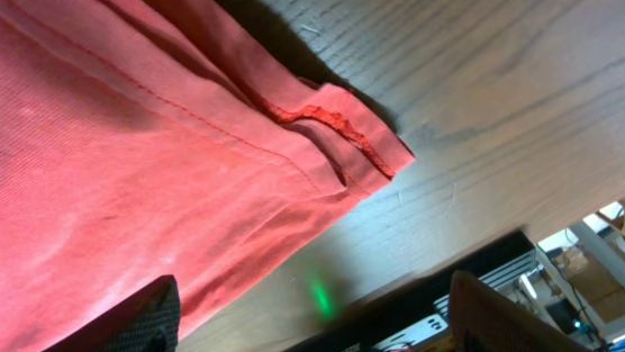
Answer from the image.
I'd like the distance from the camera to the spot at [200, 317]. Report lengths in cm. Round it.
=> Estimated at 24 cm.
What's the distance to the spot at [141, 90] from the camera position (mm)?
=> Somewhere near 122 mm.
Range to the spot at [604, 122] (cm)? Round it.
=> The camera is 24 cm from the spot at [604, 122].
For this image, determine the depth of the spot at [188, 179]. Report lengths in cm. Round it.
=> Somewhere near 16 cm.
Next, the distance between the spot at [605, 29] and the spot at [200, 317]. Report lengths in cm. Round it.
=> Best guess: 28 cm.
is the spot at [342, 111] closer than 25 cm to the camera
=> yes
